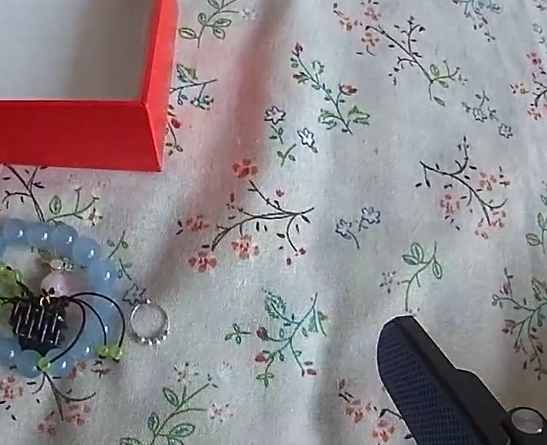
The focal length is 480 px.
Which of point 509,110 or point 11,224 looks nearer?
point 11,224

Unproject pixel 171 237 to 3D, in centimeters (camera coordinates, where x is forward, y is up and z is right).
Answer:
(20.1, -0.6, -4.4)

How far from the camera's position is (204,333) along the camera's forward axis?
190mm

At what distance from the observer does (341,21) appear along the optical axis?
0.835 ft

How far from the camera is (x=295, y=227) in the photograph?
0.692 ft

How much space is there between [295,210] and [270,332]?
0.181 feet

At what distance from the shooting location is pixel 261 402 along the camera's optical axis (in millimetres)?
185

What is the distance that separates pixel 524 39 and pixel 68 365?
325mm

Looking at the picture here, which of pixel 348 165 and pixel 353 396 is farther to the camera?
pixel 348 165

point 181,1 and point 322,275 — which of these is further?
point 181,1

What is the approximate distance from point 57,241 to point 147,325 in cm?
5.2

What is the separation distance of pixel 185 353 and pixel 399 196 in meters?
0.122

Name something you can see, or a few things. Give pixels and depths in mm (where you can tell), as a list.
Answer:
- light-blue bead bracelet (43, 255)
- floral bedspread (391, 143): 233 mm

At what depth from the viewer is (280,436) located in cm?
18.0

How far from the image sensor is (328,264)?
0.209 meters

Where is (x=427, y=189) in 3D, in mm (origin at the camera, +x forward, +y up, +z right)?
(228, 15, 77)

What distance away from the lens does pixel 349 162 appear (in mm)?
226

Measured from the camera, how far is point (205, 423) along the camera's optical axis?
0.575ft
